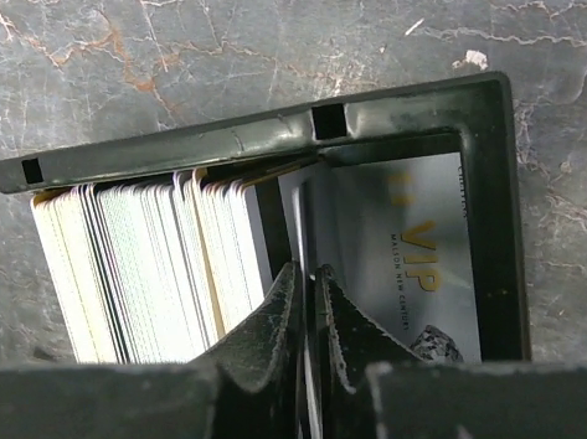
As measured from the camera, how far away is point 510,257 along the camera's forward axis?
95 millimetres

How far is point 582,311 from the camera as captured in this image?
0.536ft

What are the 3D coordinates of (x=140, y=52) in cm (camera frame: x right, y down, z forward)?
(-6.4, -7.1, 20.7)

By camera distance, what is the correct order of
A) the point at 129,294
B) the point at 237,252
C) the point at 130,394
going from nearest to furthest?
1. the point at 130,394
2. the point at 237,252
3. the point at 129,294

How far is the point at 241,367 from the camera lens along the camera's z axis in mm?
76

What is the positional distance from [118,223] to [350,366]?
0.113 meters

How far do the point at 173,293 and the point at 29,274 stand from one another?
155 millimetres

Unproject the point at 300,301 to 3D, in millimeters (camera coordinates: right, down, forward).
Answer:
(2, 19, 114)

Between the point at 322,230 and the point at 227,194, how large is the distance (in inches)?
1.60

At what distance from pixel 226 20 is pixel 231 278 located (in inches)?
4.05

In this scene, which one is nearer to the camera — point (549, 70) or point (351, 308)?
point (351, 308)

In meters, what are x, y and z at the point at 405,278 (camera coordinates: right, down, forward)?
(0.043, 0.022, 0.183)

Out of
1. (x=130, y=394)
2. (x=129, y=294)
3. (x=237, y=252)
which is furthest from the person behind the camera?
(x=129, y=294)

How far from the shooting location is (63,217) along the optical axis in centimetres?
17.3

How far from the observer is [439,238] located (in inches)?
6.78

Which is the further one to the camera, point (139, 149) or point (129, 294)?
point (129, 294)

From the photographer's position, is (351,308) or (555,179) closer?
(351,308)

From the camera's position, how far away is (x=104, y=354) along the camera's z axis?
182 millimetres

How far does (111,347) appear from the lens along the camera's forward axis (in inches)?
7.06

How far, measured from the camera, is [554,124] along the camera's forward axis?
153 mm

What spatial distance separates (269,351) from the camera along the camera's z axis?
0.083 metres

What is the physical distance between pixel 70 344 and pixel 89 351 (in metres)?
0.103
